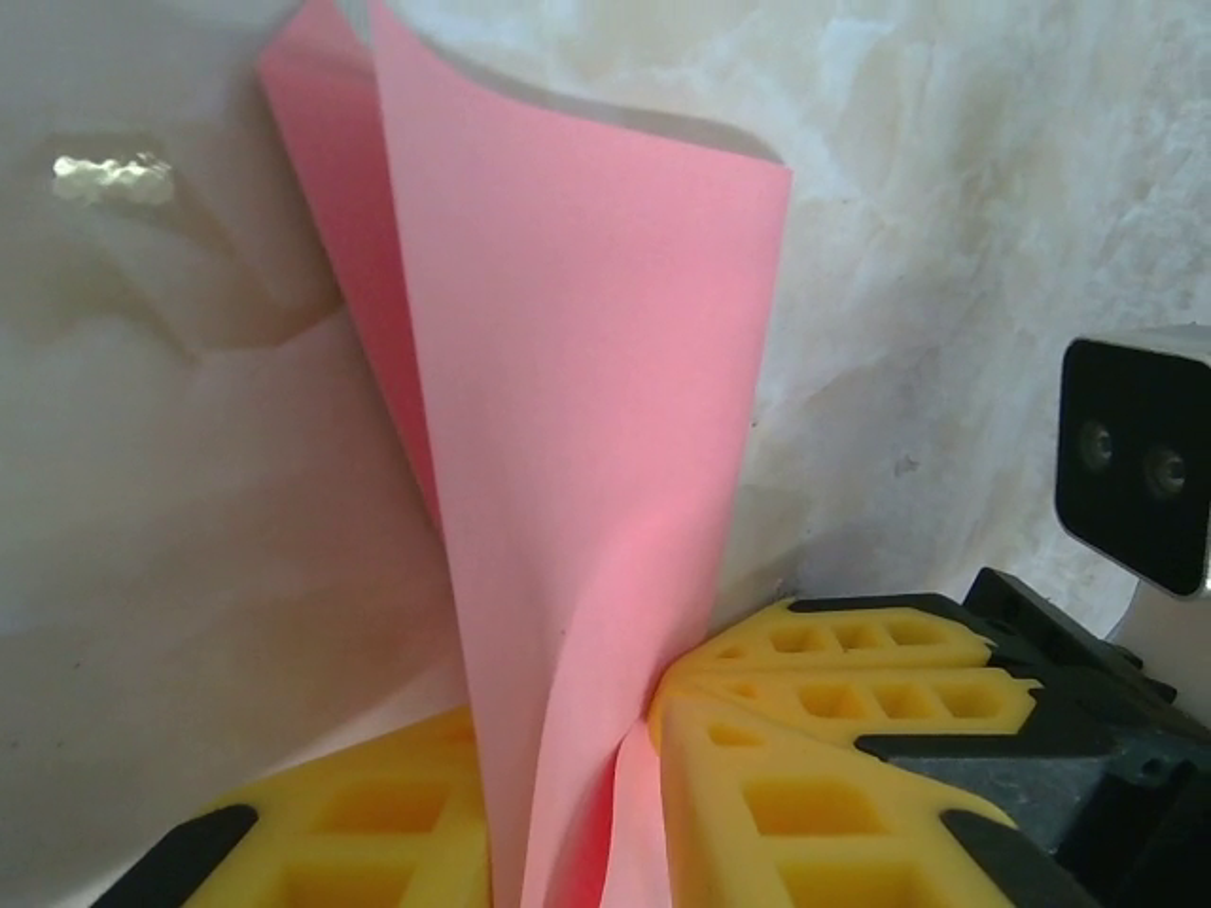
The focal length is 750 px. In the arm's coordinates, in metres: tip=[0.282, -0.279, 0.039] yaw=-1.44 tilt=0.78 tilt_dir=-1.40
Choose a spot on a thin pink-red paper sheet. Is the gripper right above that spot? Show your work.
Thin pink-red paper sheet: at (591, 263)
Going straight down, the gripper lands at: (562, 703)
Gap right in the image ≈ 0.016 m
Gap up in the image ≈ 0.053 m
Image right, in the arm's axes = (cos(yaw), sin(yaw)) = (cos(-1.44), sin(-1.44)) = (0.130, -0.991)
Image up, in the arm's axes = (-sin(yaw), cos(yaw)) = (0.991, 0.130)
Move = gap right * image right + gap up * image up = 0.016 * (0.130, -0.991) + 0.053 * (0.991, 0.130) = (0.055, -0.009) m
Goal = tip + move = (0.282, -0.279) + (0.055, -0.009) = (0.337, -0.288) m
Length of the move = sqrt(0.055^2 + (-0.009)^2) = 0.056 m
Lined up (within 0.02 m)? 0.056 >= 0.02, so no
